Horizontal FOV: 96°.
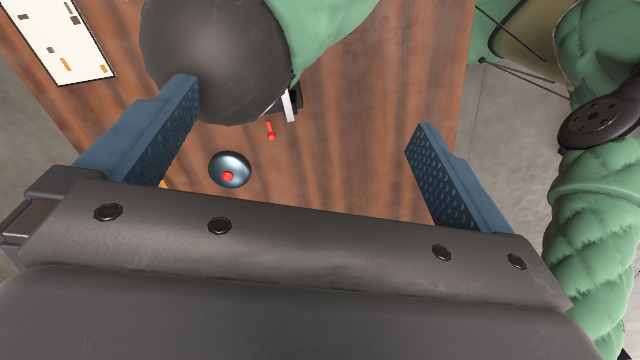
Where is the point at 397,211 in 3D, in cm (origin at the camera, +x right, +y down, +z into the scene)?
(24.0, 9.7, 89.2)

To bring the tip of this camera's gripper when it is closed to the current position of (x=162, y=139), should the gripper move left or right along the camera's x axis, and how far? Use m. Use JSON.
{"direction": "left", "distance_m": 0.051}

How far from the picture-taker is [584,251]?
16.31 inches

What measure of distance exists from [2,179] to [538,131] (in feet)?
10.64

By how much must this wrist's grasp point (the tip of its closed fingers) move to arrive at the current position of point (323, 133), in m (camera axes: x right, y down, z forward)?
(0.013, -0.084, 0.571)

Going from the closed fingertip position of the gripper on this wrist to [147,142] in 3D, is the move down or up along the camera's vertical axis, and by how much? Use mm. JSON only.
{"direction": "down", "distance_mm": 20}

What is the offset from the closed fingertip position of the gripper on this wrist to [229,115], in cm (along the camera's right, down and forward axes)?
(-4.9, -0.6, 2.0)

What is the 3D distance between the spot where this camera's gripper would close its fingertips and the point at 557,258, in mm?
481

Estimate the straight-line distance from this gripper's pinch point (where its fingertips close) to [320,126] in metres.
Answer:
0.57

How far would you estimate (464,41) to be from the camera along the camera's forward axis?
608 millimetres

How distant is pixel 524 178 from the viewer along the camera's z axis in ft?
6.36

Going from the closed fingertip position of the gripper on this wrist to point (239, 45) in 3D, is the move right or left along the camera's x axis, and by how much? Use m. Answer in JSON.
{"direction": "left", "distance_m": 0.036}

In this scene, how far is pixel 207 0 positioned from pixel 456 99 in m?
0.67

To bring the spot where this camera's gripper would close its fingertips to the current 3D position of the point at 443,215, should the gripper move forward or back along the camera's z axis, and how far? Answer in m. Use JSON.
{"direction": "back", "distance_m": 0.031}

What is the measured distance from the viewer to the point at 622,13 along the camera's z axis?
538 millimetres

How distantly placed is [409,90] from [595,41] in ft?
1.17

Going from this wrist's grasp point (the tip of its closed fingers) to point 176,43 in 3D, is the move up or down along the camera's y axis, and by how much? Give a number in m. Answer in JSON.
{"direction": "up", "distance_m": 0.034}

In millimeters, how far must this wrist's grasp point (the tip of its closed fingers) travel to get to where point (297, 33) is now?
50

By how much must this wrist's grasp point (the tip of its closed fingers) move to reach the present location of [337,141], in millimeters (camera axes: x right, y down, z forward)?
(49, -66, 587)

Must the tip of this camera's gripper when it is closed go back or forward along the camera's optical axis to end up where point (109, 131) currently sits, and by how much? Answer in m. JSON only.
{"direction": "back", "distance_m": 0.058}
